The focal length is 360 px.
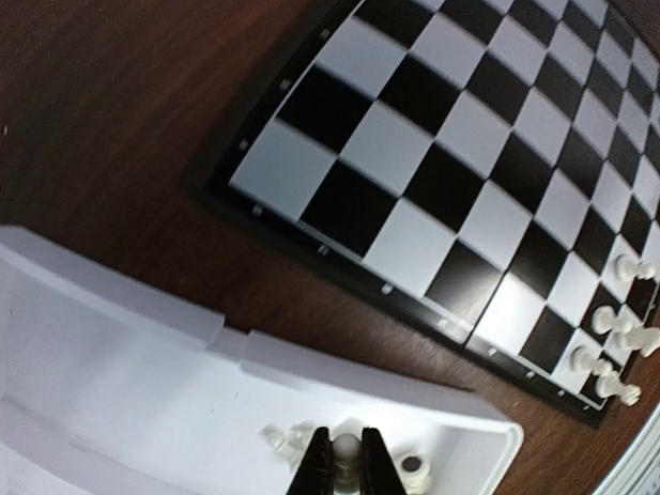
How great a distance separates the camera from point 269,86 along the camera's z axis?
0.467 feet

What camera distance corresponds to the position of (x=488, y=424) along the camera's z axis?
13.3cm

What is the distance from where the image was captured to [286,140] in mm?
144

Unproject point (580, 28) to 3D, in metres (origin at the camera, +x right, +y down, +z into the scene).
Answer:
(0.157, -0.141, 0.162)

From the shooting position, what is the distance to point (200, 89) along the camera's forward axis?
15.4 cm

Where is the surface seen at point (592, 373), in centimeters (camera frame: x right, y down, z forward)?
(15.8, 7.6, 16.9)

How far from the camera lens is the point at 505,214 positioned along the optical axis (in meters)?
0.157

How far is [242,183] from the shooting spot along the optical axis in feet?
0.469

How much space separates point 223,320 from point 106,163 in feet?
0.315

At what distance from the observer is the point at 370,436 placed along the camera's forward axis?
8.4 cm

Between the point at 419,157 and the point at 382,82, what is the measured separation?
3.8 cm

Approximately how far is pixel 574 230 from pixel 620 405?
0.163 meters

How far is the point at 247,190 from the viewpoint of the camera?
14.3cm

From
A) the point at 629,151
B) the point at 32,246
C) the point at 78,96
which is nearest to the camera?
the point at 32,246

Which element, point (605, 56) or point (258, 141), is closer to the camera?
point (258, 141)

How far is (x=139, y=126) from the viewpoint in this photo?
0.497 feet

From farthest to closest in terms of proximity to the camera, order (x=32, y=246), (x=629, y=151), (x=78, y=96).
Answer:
(x=629, y=151) → (x=78, y=96) → (x=32, y=246)

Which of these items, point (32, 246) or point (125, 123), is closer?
point (32, 246)

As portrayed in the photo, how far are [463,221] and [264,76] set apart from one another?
109 mm

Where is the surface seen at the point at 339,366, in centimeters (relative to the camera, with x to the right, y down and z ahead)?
(0.4, 5.2, 15.1)

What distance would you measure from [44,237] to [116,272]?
49mm

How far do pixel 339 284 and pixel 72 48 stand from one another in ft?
0.635

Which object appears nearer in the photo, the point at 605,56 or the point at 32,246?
the point at 32,246
